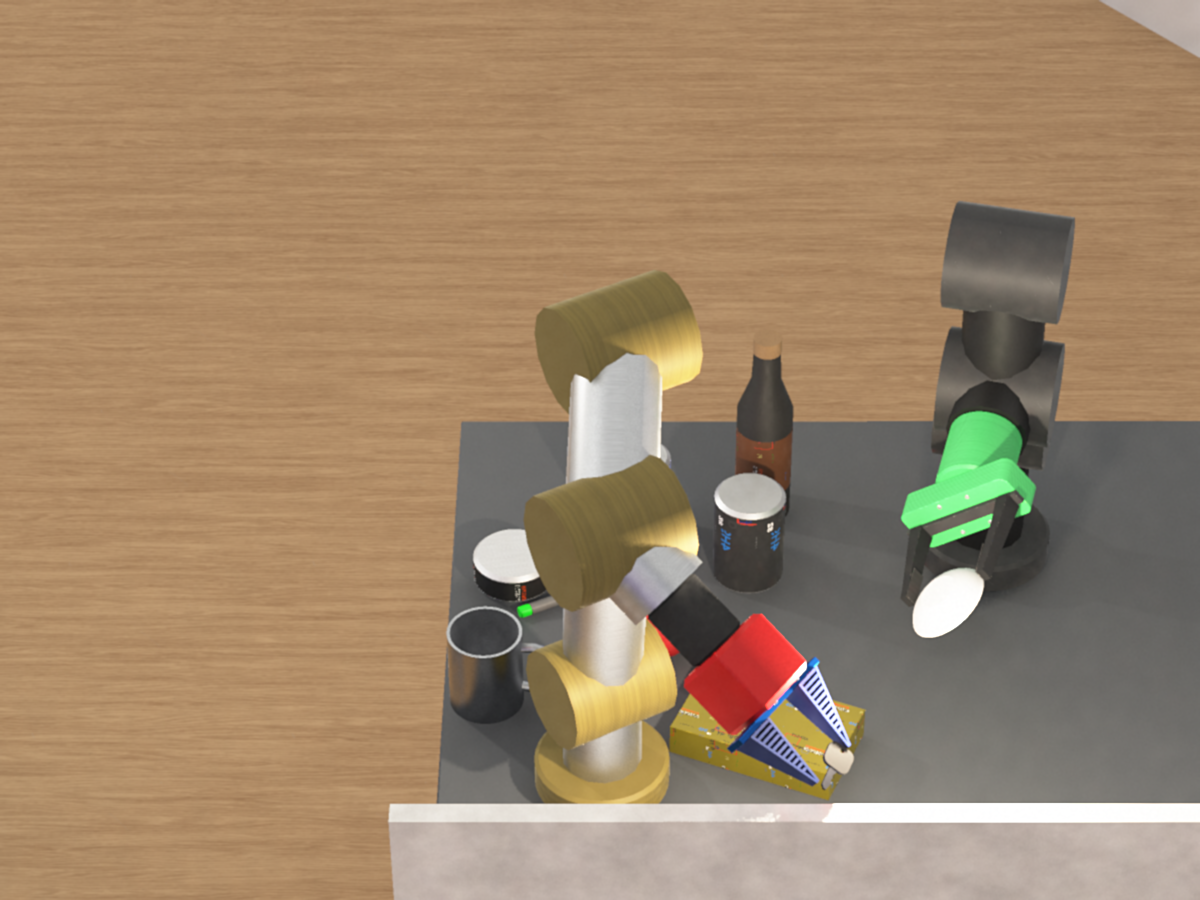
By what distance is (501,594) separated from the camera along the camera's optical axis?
3.194m

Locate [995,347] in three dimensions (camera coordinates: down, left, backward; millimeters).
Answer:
(-101, -390, -3009)

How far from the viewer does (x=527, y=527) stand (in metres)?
2.533

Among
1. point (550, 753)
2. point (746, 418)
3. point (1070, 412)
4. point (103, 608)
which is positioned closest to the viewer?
point (550, 753)

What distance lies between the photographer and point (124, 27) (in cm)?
583.6

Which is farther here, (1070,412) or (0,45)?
(0,45)

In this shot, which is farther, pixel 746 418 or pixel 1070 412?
pixel 1070 412

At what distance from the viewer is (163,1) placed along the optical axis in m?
5.909

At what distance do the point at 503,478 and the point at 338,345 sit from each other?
1732 mm

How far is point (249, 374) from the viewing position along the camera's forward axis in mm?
4991

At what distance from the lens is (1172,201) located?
5.362 meters

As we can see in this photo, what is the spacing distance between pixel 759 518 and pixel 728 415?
5.781 ft

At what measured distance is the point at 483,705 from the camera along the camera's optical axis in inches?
119.96

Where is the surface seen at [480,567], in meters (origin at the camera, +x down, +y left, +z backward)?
(0.123, 0.125, -3.197)

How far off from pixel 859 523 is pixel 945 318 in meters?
1.848

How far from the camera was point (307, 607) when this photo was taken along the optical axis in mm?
4550

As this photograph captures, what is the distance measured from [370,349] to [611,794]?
2198 millimetres
